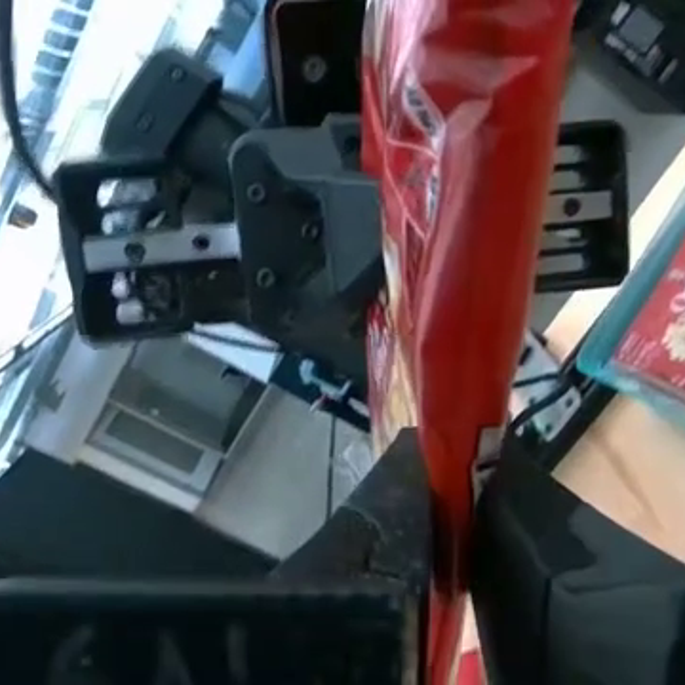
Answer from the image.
If you guide a person sharing the camera's view toward the popcorn bag located at (467, 59) by clock directions, with 12 straight ahead, is it closer to 3 o'clock or 9 o'clock?
3 o'clock
Ignoring the half of the frame that the part of the popcorn bag located at (467, 59) is in, which half remains to look at, right or left?
left
